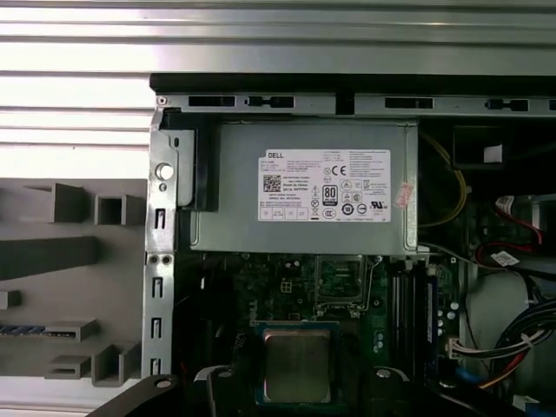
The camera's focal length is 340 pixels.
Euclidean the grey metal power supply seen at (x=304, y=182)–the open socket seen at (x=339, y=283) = 17.0 centimetres
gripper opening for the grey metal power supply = 7.8 centimetres
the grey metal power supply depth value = 20.3 centimetres
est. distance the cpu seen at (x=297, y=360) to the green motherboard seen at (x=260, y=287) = 19.5 centimetres
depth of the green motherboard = 34.3 centimetres
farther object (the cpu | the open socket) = the open socket
